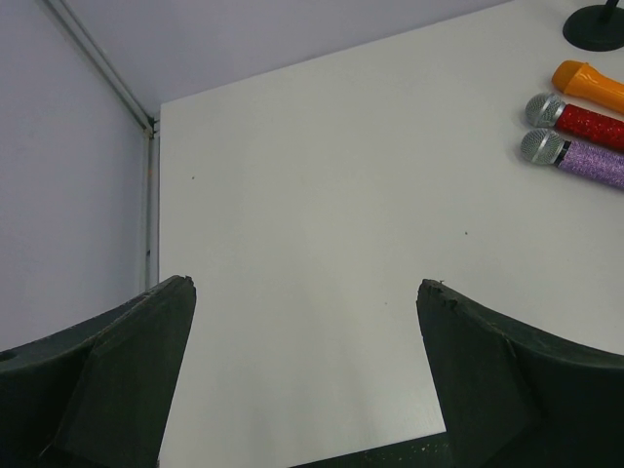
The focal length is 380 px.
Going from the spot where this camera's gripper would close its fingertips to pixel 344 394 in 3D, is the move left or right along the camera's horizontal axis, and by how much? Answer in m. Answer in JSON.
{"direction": "right", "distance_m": 0.043}

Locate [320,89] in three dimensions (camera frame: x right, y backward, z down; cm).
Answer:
(1.4, -73.3, -28.2)

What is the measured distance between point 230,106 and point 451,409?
2.433 feet

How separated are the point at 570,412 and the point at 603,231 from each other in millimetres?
570

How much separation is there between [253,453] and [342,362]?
0.504 ft

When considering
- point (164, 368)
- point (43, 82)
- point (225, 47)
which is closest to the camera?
point (164, 368)

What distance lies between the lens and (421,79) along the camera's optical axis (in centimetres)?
69.8

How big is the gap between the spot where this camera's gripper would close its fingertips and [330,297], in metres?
0.39

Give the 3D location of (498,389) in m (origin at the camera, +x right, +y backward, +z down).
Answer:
(0.042, -0.085, 0.034)

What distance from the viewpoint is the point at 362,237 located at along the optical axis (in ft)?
1.87

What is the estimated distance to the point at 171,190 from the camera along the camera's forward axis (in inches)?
26.85

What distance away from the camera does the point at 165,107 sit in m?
0.79

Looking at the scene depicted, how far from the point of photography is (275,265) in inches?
22.63

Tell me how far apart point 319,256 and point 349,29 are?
0.47m

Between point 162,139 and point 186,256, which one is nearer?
point 186,256

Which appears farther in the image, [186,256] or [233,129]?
[233,129]

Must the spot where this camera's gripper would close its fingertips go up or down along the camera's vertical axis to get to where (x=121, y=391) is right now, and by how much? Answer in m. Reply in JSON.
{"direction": "down", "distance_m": 0.019}

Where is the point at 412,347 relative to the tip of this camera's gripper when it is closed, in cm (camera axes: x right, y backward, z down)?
(13.1, -33.7, 12.4)

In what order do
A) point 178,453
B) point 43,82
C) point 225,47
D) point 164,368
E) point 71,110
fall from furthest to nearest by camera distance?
point 225,47
point 71,110
point 43,82
point 178,453
point 164,368

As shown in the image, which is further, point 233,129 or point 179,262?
point 233,129

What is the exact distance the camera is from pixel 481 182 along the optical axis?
0.58 meters

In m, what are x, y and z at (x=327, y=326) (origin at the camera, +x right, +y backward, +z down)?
(0.019, -0.519, 0.122)

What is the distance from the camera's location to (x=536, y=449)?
0.07m

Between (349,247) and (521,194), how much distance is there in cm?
26.3

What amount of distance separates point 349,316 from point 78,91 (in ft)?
1.84

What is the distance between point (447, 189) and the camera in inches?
22.95

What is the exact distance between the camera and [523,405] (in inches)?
2.96
